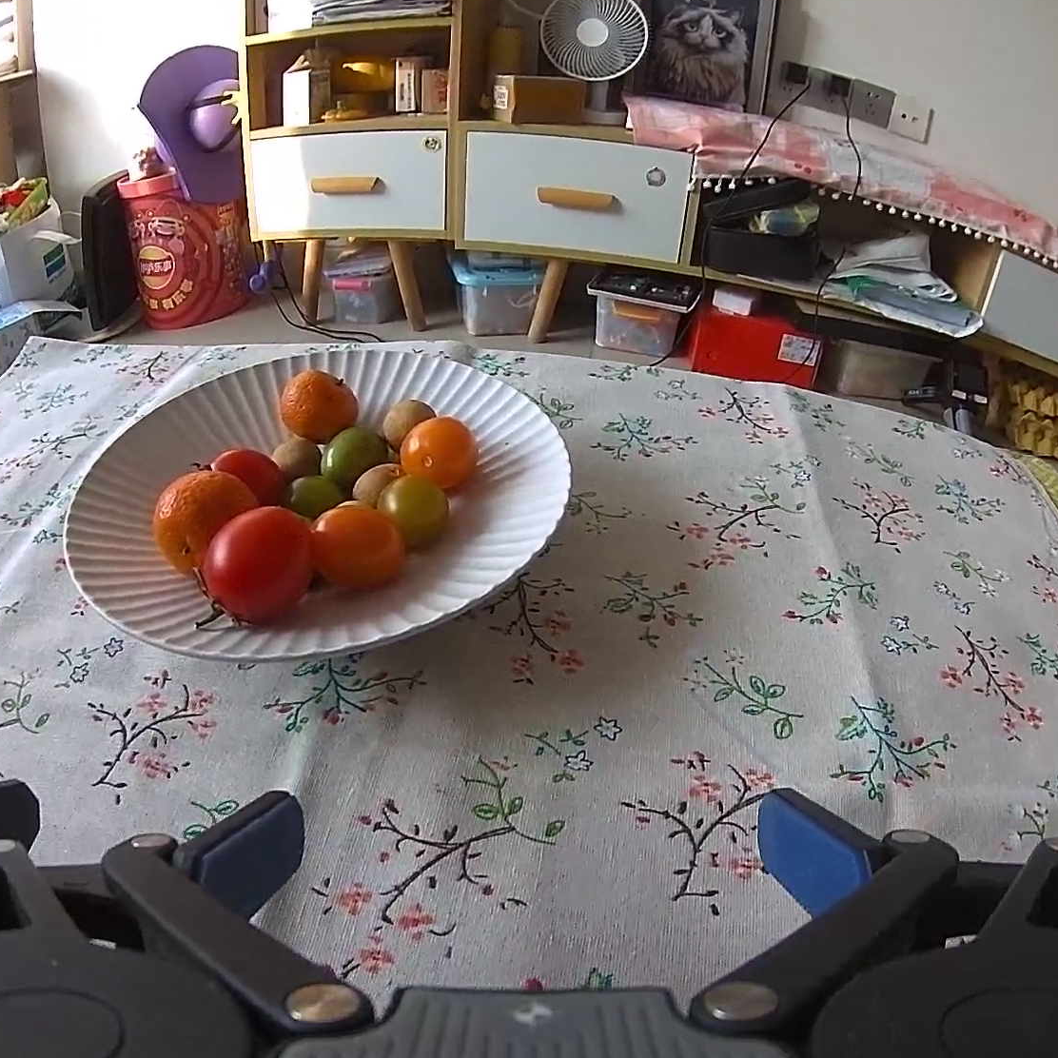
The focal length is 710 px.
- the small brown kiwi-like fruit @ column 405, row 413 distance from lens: 299 mm
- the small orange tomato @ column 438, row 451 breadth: 31 mm
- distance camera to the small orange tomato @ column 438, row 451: 276 mm
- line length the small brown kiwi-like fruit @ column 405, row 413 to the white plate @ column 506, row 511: 71 mm
